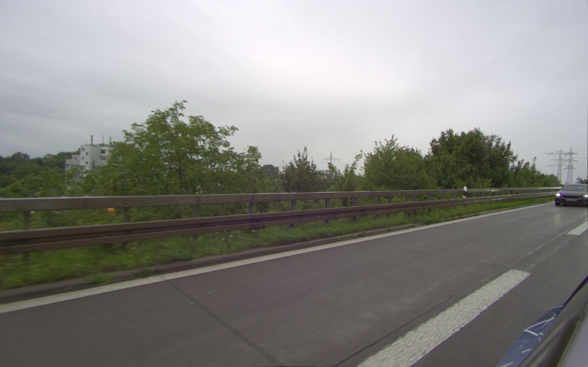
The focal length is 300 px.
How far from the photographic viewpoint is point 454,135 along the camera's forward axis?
3256 cm

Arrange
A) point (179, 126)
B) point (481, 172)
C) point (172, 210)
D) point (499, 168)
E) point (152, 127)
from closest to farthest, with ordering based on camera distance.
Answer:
point (172, 210) < point (152, 127) < point (179, 126) < point (481, 172) < point (499, 168)

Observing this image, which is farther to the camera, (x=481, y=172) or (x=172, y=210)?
(x=481, y=172)

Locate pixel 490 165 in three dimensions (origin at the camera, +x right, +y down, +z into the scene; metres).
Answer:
(19.21, -1.36, 29.13)

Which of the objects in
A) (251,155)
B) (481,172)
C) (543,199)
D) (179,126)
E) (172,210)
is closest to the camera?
(172,210)

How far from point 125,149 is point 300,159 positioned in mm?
14216

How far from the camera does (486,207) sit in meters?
15.6

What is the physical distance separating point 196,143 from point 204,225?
18.8ft

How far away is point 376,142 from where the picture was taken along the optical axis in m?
21.9

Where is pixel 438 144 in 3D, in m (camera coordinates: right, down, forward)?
(16.94, -3.88, 34.75)

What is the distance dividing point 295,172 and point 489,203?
1216 cm

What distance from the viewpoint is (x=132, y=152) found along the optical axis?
9445 millimetres

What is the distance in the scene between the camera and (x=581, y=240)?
7.89 m

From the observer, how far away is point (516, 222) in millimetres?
11445

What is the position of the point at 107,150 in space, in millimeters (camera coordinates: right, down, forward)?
(-6533, -1023, 10868)

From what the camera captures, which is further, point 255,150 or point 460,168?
point 460,168

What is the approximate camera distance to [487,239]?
787 centimetres

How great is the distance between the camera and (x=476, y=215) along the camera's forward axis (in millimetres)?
13381

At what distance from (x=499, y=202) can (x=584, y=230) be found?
9937 mm

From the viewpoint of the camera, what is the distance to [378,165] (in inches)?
828

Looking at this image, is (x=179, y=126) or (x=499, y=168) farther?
(x=499, y=168)

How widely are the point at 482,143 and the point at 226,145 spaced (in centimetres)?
2561

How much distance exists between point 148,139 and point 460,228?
411 inches
